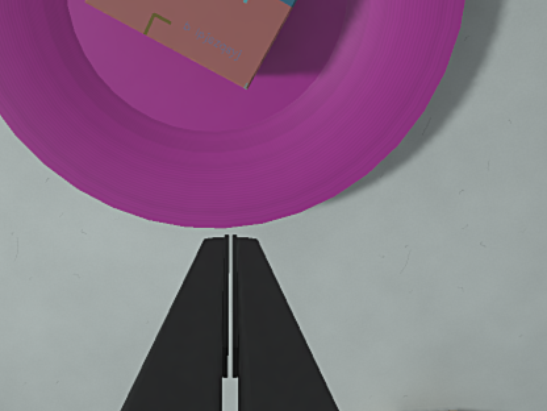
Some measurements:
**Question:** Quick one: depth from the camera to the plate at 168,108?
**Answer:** 9 in.

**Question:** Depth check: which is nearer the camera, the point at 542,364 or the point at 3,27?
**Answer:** The point at 3,27.

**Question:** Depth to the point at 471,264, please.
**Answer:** 11 in.

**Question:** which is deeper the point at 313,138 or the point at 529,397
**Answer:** The point at 529,397.

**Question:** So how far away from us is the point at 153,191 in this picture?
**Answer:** 9 in.

